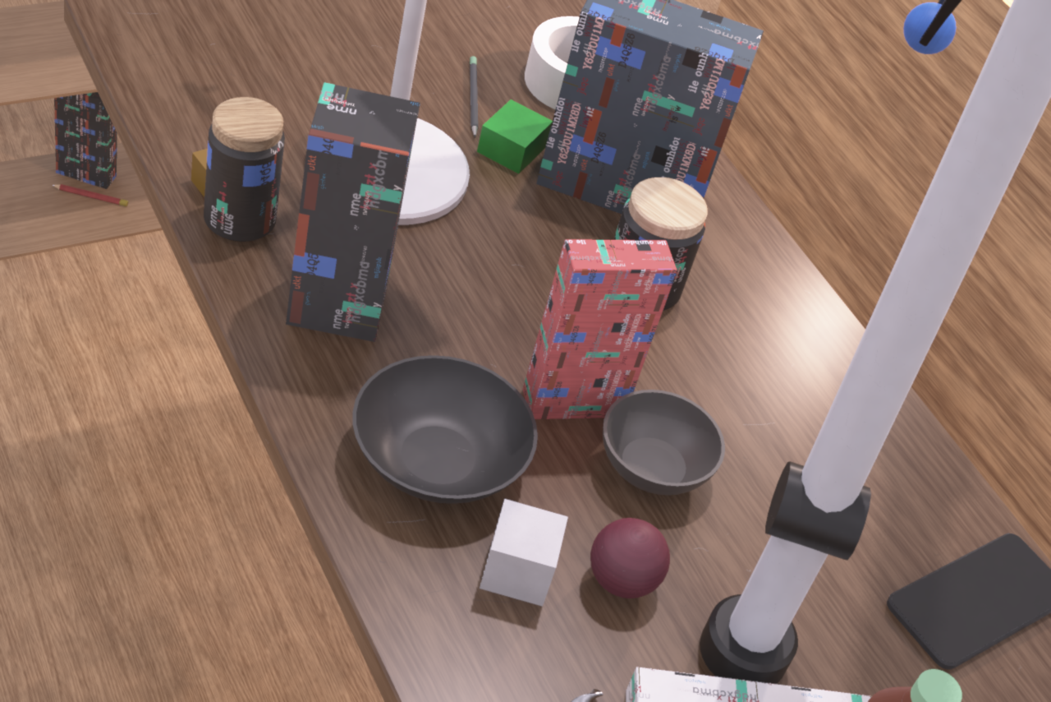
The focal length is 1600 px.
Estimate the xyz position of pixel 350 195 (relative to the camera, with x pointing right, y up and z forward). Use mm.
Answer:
(-140, 124, 1276)

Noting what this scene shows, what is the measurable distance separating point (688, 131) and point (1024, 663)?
0.558 metres

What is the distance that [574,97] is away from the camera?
59.03 inches

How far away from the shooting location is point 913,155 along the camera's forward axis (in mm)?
1837

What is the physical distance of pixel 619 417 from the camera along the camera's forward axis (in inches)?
53.40

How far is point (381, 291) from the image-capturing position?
1.348m

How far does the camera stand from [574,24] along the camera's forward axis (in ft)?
5.579

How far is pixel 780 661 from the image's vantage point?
3.934 feet

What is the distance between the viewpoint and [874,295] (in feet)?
6.407

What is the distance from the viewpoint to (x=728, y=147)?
2.162 meters

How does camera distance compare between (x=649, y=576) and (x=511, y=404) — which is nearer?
(x=649, y=576)

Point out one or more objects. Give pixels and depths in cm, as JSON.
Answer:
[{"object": "pen", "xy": [474, 94], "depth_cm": 165.0}, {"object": "phone", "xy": [975, 601], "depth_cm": 131.1}]

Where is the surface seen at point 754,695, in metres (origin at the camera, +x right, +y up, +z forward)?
(0.169, -0.253, 1.174)

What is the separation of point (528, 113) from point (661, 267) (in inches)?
15.69

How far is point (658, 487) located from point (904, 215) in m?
0.719

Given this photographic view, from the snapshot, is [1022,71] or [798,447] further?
[798,447]

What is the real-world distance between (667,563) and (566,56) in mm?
695

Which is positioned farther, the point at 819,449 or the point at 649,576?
the point at 649,576
